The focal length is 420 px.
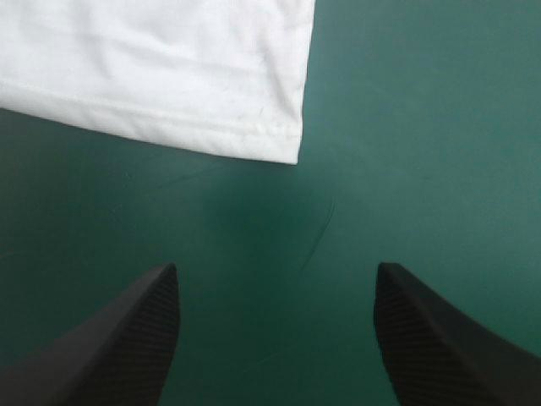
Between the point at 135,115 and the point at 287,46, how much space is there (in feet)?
0.31

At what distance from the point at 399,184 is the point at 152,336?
7.24 inches

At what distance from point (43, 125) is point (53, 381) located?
0.672ft

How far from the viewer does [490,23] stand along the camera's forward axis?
240mm

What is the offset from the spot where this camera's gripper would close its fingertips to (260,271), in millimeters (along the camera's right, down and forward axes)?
(-7, 20, 126)

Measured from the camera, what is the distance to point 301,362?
255 mm

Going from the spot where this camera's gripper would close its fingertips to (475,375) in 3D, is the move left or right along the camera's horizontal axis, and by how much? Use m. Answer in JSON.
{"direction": "right", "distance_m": 0.032}

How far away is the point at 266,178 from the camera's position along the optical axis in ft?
0.80

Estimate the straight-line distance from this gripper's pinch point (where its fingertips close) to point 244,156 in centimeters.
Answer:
13.0

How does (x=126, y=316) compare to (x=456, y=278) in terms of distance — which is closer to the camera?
(x=126, y=316)

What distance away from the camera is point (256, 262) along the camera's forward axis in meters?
0.25

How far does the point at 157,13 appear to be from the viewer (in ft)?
0.77

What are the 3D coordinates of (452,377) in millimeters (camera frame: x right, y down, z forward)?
(32, 34, 75)

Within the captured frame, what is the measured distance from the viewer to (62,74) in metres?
0.23

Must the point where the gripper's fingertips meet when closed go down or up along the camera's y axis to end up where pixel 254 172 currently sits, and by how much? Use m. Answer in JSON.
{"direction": "up", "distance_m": 0.038}

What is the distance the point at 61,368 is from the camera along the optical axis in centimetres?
7.0

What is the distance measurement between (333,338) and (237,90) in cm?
15.8

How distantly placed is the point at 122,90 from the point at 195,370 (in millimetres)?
170

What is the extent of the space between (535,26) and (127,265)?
273 millimetres

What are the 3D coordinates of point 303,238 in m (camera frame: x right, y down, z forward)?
(0.020, 0.033, 0.248)

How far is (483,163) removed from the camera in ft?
0.81

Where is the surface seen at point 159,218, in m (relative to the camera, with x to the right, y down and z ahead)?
(-0.064, 0.021, 0.244)

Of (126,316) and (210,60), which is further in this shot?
(210,60)

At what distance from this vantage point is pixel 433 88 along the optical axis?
24.2cm
